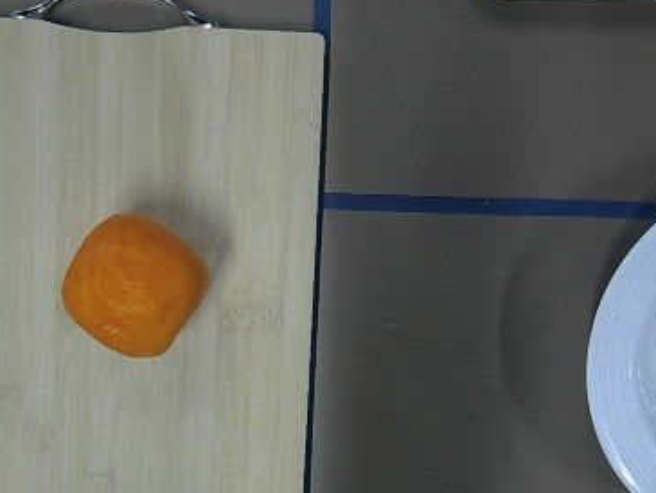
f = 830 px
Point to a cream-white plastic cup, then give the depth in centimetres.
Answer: No cream-white plastic cup in view, so I can't say.
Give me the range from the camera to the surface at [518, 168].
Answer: It's roughly 49.4 centimetres from the lens.
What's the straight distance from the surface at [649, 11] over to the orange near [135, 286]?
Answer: It comes to 32.8 centimetres.
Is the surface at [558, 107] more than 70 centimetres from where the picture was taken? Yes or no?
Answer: no
